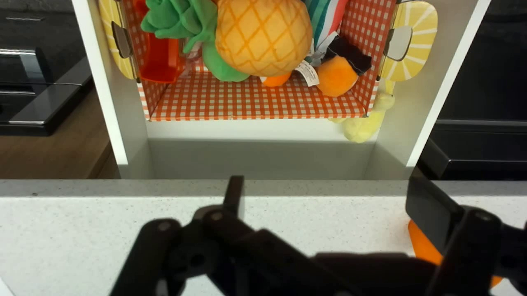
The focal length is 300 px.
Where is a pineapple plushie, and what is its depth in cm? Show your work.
Location: (264, 31)
Opposite edges: (216, 38), (311, 38)
Size in the image = 311 − 216 = 95 px
True size ≈ 9.1 cm
Depth = focal length × true size ÷ size in the image = 300 × 9.1 ÷ 95 = 28.7 cm
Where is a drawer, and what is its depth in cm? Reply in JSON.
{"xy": [257, 148], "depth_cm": 49.3}
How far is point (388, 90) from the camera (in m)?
0.37
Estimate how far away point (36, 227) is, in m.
0.34
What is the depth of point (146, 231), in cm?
10.5
